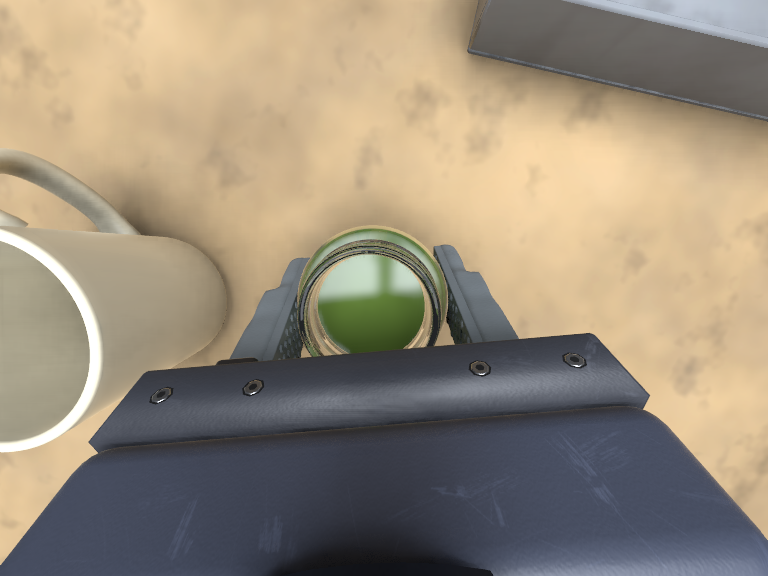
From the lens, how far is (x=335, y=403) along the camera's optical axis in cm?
6.6

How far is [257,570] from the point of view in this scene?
43 mm

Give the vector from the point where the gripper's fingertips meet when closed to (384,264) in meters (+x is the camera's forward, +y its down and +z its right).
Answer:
(-0.038, 0.001, 0.005)

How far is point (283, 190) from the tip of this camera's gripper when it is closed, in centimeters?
8.0

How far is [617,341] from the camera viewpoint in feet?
0.67

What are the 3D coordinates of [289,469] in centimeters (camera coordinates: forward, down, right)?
(5.4, 3.1, -1.6)

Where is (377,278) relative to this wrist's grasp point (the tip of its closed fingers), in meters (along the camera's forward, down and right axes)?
(-0.038, 0.006, 0.003)

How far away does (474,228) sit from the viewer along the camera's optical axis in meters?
0.20

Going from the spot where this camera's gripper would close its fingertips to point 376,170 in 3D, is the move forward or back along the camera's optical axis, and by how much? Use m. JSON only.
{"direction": "forward", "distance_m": 0.028}

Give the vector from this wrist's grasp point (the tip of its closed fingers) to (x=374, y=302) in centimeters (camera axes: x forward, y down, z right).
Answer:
(-3.6, 1.6, 0.1)

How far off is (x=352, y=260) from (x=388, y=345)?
0.122 ft

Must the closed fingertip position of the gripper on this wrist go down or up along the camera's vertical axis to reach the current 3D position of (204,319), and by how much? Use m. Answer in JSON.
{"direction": "down", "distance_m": 0.027}

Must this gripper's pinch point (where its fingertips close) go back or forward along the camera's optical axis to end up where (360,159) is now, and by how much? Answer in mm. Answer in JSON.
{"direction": "forward", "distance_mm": 27}

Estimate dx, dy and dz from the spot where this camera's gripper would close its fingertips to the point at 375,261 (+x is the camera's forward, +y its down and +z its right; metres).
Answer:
(-0.038, 0.000, 0.002)

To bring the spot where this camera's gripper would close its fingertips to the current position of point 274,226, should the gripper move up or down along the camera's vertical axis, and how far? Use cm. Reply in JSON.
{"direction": "up", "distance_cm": 2.8}

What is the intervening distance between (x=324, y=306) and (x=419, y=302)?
38 millimetres

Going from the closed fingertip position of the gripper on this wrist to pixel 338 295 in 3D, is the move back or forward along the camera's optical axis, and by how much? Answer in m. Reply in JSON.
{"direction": "back", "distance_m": 0.037}

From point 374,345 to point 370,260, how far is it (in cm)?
3.4

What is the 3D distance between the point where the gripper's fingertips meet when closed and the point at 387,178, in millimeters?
63

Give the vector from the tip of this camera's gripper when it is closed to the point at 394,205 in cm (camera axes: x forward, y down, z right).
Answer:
(3.1, -4.0, 1.2)
